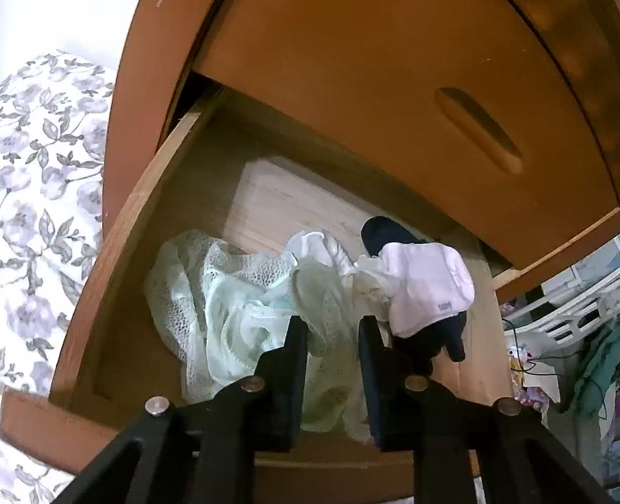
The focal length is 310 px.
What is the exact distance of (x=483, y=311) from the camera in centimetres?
30.9

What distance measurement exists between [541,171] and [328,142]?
0.21m

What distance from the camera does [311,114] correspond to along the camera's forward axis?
0.591 feet

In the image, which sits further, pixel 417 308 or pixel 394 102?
pixel 417 308

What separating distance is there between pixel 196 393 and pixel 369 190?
284mm

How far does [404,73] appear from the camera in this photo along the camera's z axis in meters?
0.15

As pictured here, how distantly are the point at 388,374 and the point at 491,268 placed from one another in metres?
0.33

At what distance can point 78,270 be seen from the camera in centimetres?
29.3

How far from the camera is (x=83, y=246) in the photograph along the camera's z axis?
30.9 cm

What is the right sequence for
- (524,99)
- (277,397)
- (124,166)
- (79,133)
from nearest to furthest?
(277,397), (524,99), (124,166), (79,133)

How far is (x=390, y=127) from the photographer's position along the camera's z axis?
0.18 meters

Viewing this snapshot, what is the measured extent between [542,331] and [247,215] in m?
0.90

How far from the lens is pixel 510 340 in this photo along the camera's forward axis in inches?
26.93

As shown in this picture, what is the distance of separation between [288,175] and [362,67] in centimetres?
16.8

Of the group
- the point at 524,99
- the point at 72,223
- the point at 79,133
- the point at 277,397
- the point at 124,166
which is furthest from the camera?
the point at 79,133

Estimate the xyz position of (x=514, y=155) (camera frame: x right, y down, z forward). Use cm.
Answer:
(15.0, -7.2, 18.4)

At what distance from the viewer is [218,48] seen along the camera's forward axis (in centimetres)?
14.5

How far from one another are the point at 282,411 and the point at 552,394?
984mm

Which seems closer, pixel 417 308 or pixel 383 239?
pixel 417 308

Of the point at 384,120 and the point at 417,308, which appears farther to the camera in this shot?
the point at 417,308

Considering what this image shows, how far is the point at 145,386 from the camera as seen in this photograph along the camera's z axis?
0.15 meters

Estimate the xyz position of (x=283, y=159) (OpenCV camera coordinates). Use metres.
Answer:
(-0.028, -0.098, 0.316)

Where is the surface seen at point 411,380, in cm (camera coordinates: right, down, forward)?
(2.8, 3.7, 7.9)
